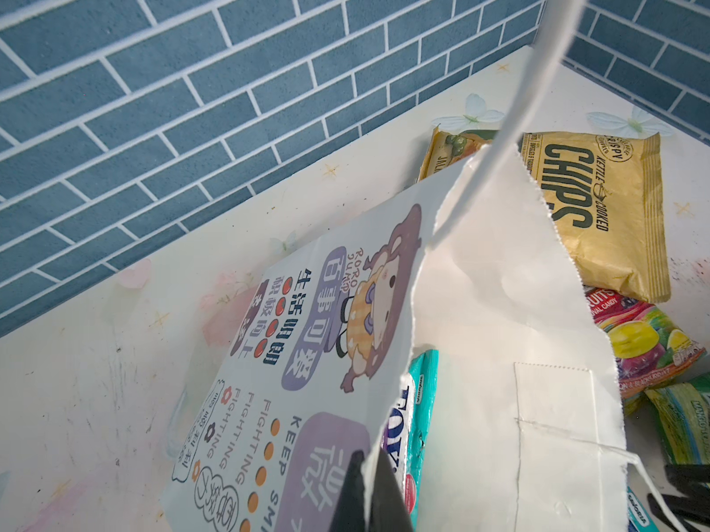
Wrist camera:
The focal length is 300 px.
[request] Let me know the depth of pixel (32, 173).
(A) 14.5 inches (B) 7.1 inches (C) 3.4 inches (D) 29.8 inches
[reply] A
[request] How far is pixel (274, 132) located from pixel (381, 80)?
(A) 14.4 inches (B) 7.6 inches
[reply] B
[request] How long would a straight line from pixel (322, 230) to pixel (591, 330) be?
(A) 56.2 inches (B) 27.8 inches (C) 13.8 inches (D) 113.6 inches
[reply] C
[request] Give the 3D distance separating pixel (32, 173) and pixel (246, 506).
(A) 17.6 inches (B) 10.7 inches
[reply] A
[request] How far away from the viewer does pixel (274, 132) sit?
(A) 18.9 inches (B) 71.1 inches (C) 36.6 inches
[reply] A
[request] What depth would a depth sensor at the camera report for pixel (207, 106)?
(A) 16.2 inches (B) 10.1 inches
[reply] A
